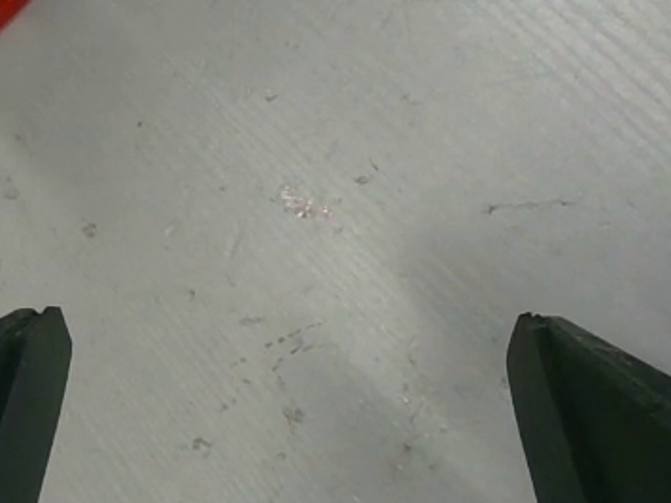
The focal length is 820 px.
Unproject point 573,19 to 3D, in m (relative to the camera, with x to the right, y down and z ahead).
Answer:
(0.058, -0.056, 0.200)

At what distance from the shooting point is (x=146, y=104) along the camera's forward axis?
25.3 centimetres

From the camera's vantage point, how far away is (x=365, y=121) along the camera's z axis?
0.22 meters

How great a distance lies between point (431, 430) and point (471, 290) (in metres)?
0.04

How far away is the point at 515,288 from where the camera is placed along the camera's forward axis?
0.689 ft

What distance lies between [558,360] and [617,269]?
8.1 centimetres

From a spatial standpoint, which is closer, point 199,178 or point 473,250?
point 473,250

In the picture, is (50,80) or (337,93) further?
(50,80)

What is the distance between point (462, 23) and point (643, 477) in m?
0.14

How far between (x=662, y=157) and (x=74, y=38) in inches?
7.18

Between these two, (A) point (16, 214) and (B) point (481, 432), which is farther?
(A) point (16, 214)

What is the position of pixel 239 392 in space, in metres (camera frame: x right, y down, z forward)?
(-0.029, 0.042, 0.245)

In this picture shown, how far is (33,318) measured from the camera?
135 mm

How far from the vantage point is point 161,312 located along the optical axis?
25.5cm

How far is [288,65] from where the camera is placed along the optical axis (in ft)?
0.76

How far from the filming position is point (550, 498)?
0.13 m

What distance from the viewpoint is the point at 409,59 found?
21.8 centimetres
